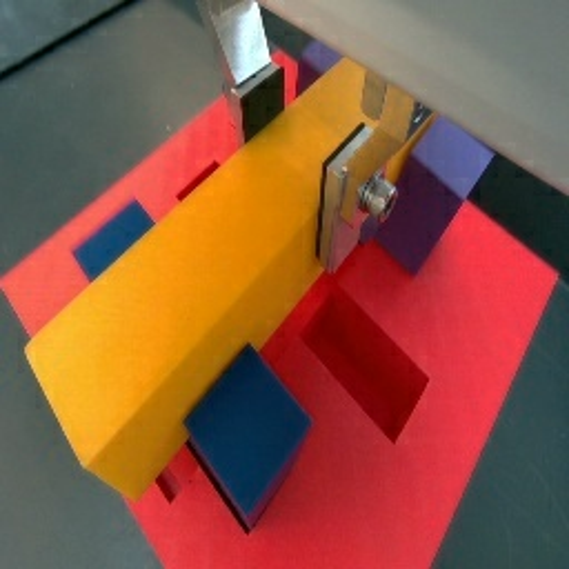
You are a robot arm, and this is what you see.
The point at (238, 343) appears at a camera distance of 12.0 cm.
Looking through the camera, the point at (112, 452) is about 9.1 cm away.
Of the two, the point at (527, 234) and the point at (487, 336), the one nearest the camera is the point at (487, 336).
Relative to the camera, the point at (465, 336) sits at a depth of 18.7 cm.
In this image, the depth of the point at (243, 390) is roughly 11.8 cm.
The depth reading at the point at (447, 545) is 19.7 cm.
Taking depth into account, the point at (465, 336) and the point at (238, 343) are 13.4 cm apart.
